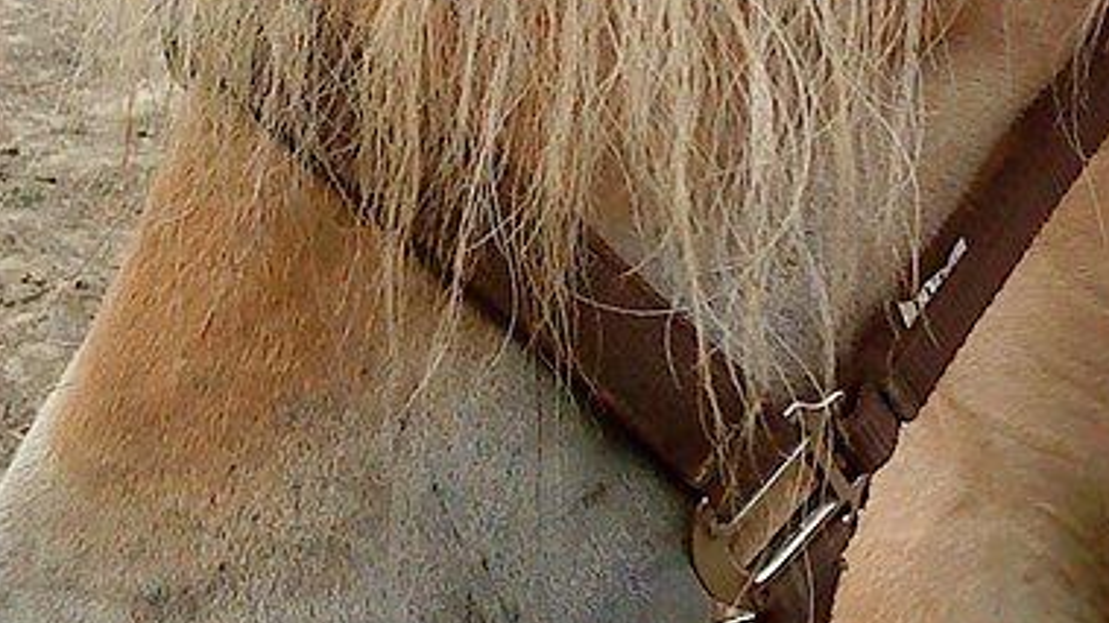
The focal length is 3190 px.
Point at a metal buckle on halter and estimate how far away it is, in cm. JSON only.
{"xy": [771, 530], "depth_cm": 70.7}
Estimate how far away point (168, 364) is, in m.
0.67
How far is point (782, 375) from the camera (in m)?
0.68
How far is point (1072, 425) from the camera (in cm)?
93.1
